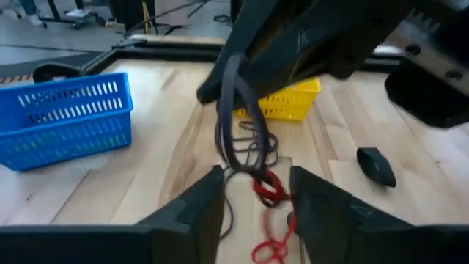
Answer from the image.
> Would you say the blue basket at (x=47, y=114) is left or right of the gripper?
left
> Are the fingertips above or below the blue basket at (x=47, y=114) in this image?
Below.
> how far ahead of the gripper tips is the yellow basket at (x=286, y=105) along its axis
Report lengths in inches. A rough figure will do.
9
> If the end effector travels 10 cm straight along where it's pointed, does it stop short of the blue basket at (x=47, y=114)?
Yes.
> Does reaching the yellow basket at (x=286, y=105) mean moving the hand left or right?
right
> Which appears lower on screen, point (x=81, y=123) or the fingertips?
The fingertips.
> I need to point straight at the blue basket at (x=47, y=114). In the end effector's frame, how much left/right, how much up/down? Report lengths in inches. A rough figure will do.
11 left; 1 down
